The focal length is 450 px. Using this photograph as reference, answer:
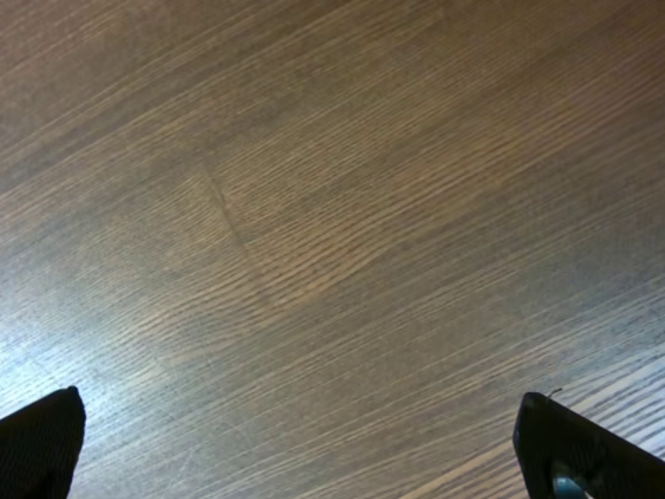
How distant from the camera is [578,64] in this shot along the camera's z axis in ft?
0.863

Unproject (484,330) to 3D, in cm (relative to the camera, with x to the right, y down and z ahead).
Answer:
(8.3, 4.5, 25.5)

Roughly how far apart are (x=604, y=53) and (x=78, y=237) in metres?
0.325

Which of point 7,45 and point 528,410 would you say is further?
point 7,45

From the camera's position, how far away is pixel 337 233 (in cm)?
25.9

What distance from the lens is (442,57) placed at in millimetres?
265

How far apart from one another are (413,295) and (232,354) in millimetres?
109

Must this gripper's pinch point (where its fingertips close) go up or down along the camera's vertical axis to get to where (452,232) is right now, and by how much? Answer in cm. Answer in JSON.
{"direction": "up", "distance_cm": 4.4}

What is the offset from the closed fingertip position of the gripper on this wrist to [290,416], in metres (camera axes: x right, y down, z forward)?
(-0.017, 0.060, 0.159)

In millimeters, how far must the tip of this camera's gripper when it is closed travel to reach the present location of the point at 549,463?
48

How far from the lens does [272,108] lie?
0.265 m

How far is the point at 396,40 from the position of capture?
0.266 meters

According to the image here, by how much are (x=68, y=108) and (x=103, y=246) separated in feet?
0.296

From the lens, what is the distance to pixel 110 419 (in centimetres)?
25.5

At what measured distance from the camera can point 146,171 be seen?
264 millimetres

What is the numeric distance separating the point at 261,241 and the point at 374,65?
123 mm

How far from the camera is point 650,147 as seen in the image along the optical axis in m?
0.259

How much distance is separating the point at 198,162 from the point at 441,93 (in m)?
0.147

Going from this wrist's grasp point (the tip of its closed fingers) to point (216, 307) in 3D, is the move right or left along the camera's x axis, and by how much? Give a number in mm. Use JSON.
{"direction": "left", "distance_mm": 60}

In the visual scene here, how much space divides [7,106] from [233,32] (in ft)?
0.498

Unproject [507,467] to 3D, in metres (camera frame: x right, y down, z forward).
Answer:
(0.094, 0.118, 0.250)

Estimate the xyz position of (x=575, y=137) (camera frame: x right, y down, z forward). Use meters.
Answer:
(0.135, -0.062, 0.260)

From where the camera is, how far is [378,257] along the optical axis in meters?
0.258

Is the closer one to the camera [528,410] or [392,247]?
[528,410]
